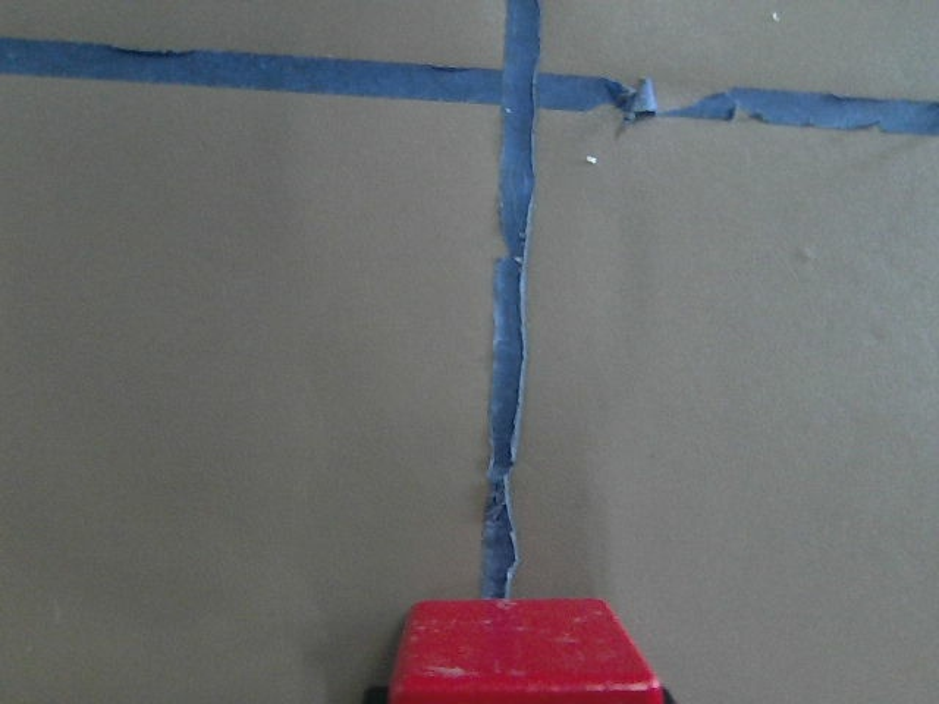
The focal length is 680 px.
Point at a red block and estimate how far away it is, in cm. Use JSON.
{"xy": [493, 651], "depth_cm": 13.7}
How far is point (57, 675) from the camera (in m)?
0.17
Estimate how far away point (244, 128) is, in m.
0.18
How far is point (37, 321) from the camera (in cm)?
17.6
